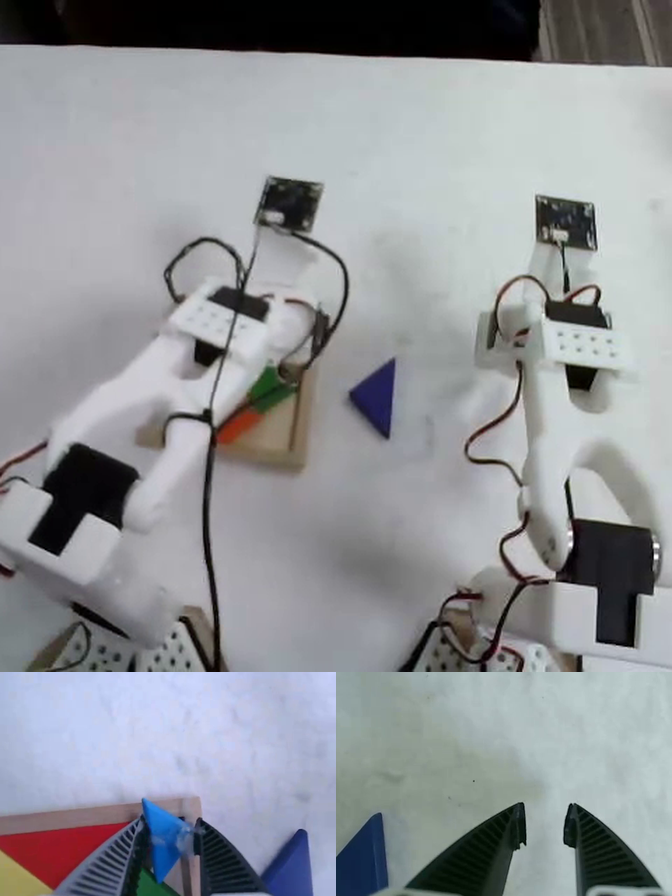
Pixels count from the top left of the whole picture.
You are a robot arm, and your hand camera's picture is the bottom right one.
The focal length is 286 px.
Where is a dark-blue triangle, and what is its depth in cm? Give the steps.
Location: (359, 867)
Edge pixels: (347, 845), (388, 881)
Apparent size = sqrt((388 - 347)**2 + (881 - 845)**2) = 55 px
Real size ~ 2.7 cm
Distance = focal length * real size / apparent size = 286 * 2.7 / 55 = 14.0 cm
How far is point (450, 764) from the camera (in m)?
0.14
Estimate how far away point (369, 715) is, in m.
0.14
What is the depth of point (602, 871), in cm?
8.9
